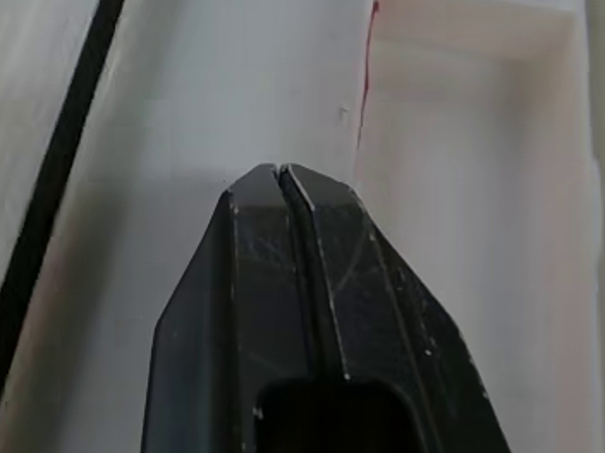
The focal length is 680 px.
Input: For this image, is the tray at pixel (234, 69) less than 30 cm away from the camera?
Output: Yes
Input: Could you check if the spot at (193, 52) is closer to the camera than 20 cm?
Output: Yes
Input: From the spot at (165, 83), how far is the tray at pixel (234, 69)? (in cm)
Output: 1.3 cm
Input: How far does the camera sit from the spot at (378, 254)? (in cm)
Output: 7.2 cm
Input: Is the spot at (162, 81) less than 30 cm away from where the picture was taken?
Output: Yes
Input: how much farther is the spot at (81, 390) compared to the spot at (248, 225)
(in cm)
Output: 2.9 cm
Input: Tell me how far into the scene the spot at (42, 143) sits, measured from the camera. (in cm)
Output: 10.2 cm
Input: If you stretched a string from the spot at (42, 143) straight to the spot at (81, 390), how long would it be? (in cm)
Output: 3.8 cm
